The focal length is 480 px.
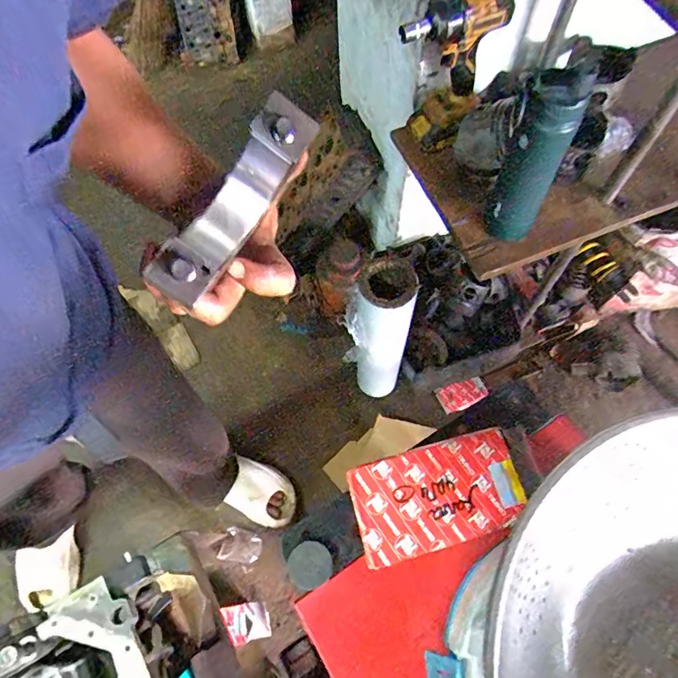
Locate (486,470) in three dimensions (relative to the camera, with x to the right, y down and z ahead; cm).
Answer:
(14.0, 12.5, 45.2)

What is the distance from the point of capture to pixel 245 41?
1820 millimetres

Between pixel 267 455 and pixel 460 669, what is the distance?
95.0 centimetres

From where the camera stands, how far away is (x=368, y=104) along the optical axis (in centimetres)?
100.6

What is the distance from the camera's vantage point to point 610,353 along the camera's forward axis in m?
1.238

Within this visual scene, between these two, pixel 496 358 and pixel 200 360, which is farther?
pixel 200 360

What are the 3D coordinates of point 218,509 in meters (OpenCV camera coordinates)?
(-0.288, 0.407, 1.145)

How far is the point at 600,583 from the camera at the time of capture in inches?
15.12

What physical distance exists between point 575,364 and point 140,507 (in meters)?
1.171

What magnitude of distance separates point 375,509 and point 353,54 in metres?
0.954

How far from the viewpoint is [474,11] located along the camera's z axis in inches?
25.71

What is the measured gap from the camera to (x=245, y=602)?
1.066 m

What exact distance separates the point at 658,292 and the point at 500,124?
0.719m

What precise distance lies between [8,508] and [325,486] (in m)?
0.709

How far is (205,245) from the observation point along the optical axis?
9.88 inches

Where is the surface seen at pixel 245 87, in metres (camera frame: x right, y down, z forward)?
(-0.376, -1.005, 1.909)

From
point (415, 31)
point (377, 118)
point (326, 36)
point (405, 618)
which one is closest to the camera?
point (405, 618)

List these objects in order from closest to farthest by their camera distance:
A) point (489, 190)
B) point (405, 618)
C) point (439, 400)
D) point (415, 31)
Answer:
point (405, 618) → point (415, 31) → point (489, 190) → point (439, 400)

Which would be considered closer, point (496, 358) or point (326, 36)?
point (496, 358)

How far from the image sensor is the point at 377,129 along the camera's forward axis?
1005 mm

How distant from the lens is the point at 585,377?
1279mm

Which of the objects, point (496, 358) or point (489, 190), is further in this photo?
point (496, 358)

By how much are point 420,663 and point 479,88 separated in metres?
0.940
